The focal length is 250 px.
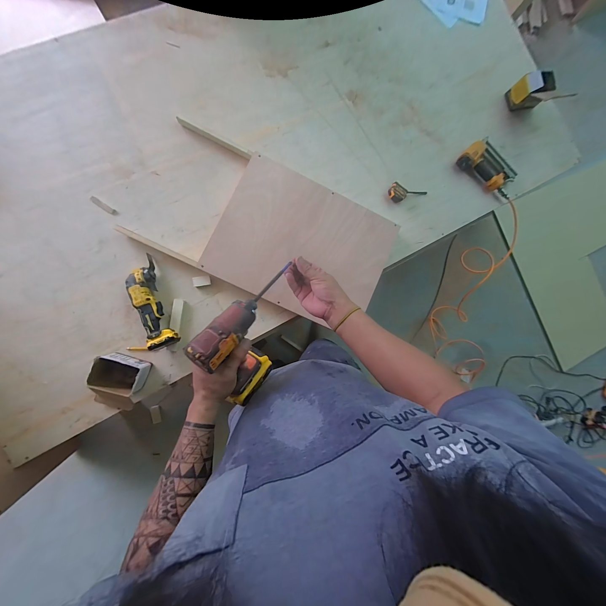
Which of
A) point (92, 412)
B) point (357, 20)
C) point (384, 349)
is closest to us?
point (384, 349)

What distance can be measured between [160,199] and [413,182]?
961 millimetres

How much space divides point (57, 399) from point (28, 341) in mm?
213

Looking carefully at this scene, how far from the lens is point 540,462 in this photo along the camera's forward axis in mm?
189

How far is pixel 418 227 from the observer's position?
1015mm

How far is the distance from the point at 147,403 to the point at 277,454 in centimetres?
125.0

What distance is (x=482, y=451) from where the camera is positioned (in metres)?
0.204

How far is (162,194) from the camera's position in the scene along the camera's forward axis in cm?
88.3

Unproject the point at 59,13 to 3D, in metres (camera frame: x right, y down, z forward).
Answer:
(-1.229, -1.460, 1.287)

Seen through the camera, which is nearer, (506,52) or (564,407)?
(506,52)

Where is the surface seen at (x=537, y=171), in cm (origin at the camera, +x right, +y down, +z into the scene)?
(92.3, -51.9, 100.5)

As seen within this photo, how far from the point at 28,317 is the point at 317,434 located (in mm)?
1041

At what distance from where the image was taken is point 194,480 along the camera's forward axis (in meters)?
0.374

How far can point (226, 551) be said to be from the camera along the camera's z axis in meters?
0.178

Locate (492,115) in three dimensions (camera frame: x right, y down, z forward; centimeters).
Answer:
(78.8, -77.9, 105.8)

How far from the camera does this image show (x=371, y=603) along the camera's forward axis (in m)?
0.135

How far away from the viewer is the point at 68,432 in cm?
79.1

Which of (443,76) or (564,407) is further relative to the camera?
(564,407)

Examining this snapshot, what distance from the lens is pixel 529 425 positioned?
258 mm

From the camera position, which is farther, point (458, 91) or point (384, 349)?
point (458, 91)

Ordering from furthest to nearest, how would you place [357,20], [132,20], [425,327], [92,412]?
[425,327] → [357,20] → [132,20] → [92,412]

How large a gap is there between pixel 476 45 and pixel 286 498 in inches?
64.73

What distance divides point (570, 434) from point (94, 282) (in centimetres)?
270.1
